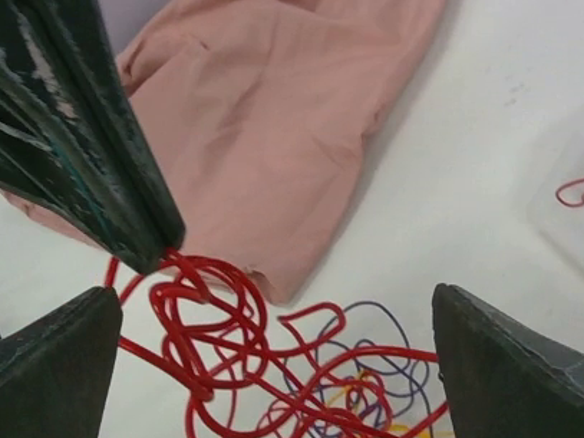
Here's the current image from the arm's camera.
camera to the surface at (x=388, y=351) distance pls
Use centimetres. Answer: 41cm
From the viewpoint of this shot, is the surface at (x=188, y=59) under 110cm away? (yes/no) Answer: Yes
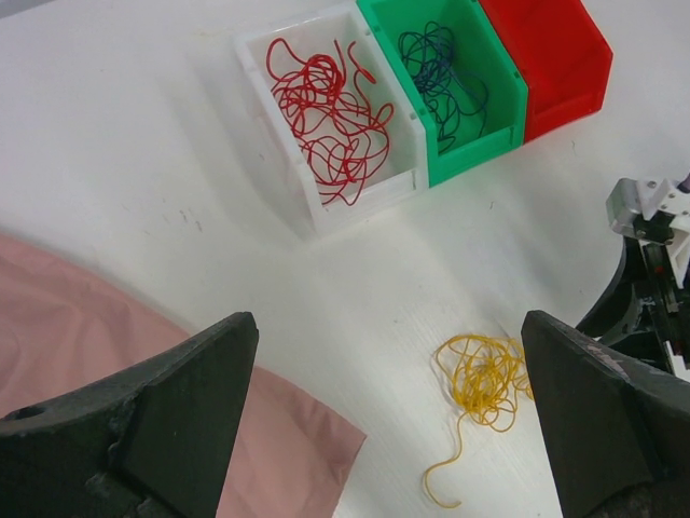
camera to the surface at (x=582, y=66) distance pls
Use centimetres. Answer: 50cm
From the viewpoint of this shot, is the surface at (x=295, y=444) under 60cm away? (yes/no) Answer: Yes
